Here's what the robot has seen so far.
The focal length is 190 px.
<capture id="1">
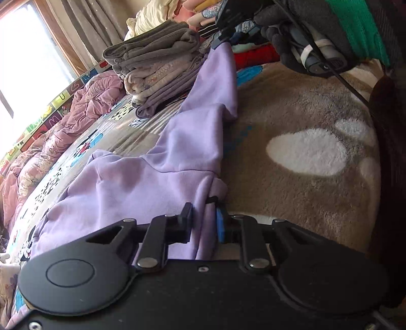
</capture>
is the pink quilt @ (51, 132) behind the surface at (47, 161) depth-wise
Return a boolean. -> true
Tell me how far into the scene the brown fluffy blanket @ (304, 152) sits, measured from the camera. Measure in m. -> 0.161
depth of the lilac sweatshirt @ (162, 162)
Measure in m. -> 0.228
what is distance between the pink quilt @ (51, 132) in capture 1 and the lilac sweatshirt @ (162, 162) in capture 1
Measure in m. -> 1.595
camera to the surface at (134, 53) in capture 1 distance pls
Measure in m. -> 0.411
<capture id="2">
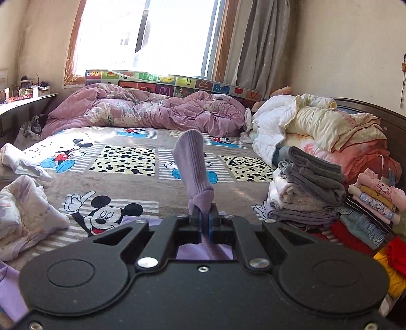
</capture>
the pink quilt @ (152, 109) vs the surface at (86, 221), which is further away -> pink quilt @ (152, 109)
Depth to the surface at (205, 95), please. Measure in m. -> 1.595
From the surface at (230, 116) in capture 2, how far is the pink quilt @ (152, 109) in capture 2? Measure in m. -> 0.618
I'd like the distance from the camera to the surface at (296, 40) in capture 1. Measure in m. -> 0.137
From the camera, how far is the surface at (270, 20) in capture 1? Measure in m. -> 0.139
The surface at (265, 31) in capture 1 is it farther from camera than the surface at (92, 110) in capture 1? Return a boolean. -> false
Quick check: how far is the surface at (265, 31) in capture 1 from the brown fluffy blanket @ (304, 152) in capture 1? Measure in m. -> 0.138
